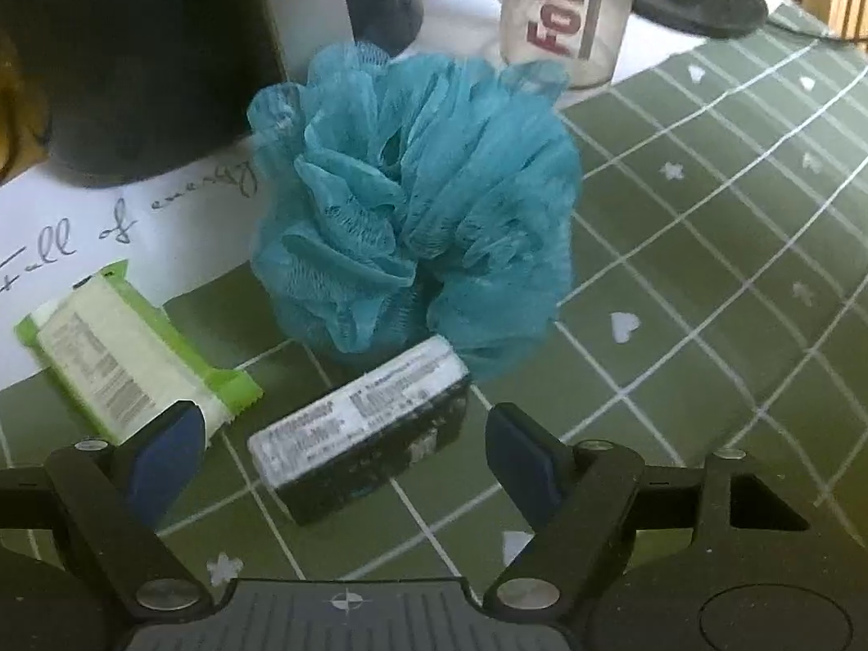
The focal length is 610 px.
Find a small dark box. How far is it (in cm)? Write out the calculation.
Position in the image: (362, 439)
Opposite edges: (266, 488), (470, 376)
Apparent size = √((470 − 266)² + (488 − 376)²) = 233 px
Real size ≈ 7.2 cm
Distance = focal length × real size ÷ apparent size = 610 × 7.2 ÷ 233 = 18.8 cm
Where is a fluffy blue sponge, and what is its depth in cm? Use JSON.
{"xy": [416, 213], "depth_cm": 18.7}
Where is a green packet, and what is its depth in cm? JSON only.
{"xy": [125, 354], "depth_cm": 23.8}
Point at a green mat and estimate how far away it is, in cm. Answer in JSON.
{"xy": [760, 259], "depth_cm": 25.8}
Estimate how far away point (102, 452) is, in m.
0.100
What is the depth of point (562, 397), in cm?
23.1
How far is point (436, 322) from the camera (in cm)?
20.3
